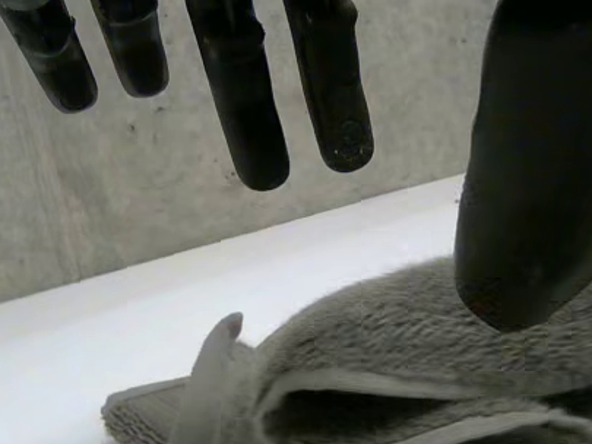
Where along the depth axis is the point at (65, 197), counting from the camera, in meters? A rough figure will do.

Its depth is about 0.63 meters.

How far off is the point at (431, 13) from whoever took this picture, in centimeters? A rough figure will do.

About 88 centimeters from the camera.

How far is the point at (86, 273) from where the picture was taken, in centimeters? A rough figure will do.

That's 65 centimeters.

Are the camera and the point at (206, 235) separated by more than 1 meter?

no

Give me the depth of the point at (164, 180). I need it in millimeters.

Estimated at 687 millimeters.

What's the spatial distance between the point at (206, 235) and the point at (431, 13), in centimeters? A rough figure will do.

Estimated: 49 centimeters.

